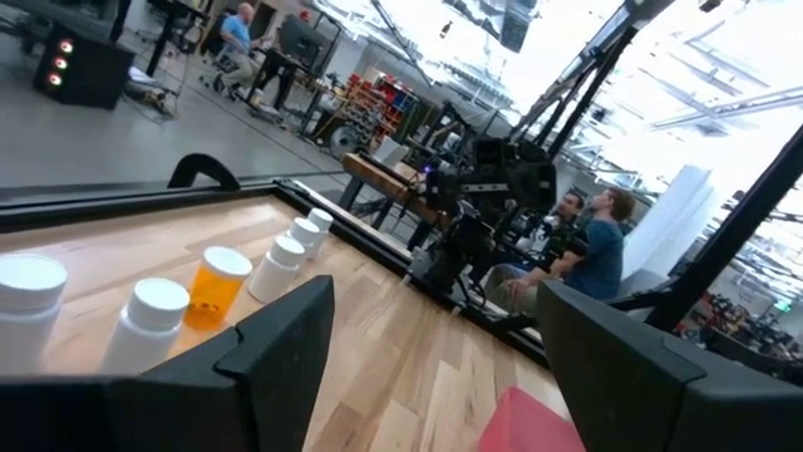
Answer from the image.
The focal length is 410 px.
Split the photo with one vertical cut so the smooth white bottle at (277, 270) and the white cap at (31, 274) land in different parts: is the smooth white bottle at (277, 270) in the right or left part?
Right.
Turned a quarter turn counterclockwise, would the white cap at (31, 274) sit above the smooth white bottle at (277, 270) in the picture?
No.
